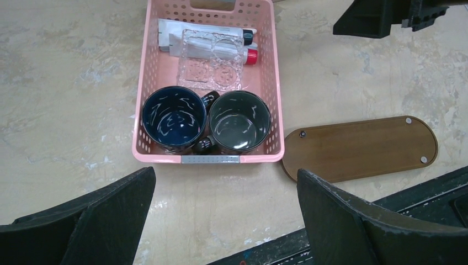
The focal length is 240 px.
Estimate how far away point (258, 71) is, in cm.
46.5
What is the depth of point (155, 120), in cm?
35.4
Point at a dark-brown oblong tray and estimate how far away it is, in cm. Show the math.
Location: (359, 147)
Opposite edges: (356, 121), (362, 177)
Size in pixels = √((362 - 356)² + (177 - 121)²) = 56 px
Physical size ≈ 10.0 cm
Depth = focal length × physical size / size in pixels = 240 × 10.0 / 56 = 42.9 cm
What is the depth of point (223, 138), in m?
0.40
